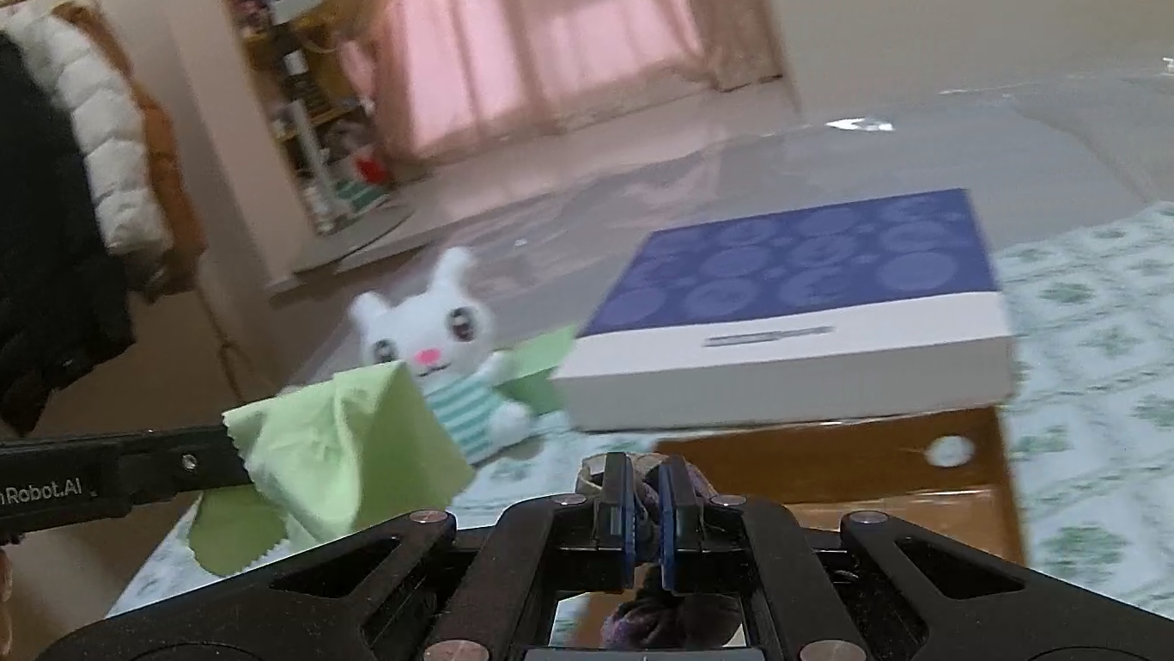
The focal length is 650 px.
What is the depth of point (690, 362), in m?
0.476
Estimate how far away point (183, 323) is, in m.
1.352
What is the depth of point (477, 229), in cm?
121.4
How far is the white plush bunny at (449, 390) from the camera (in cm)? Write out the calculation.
True span ≈ 15.4 cm
Endpoints: (413, 295), (477, 462)
Apparent span = √((477 − 413)² + (462 − 295)²) = 179 px
Depth = focal length × true span ÷ apparent span = 650 × 15.4 ÷ 179 = 55.9 cm
